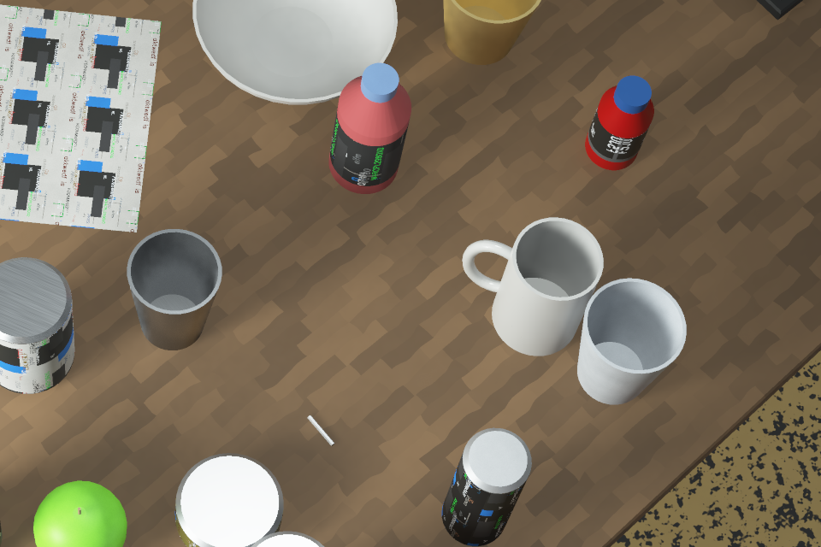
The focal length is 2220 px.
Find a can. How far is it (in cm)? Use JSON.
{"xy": [227, 502], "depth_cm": 174.2}
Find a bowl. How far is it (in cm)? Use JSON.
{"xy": [295, 44], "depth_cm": 196.5}
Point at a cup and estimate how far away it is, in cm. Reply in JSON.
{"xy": [174, 285], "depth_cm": 183.7}
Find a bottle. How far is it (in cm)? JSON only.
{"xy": [369, 131], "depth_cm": 182.0}
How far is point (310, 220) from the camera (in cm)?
189.6
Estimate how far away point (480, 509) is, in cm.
170.6
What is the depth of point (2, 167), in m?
1.884
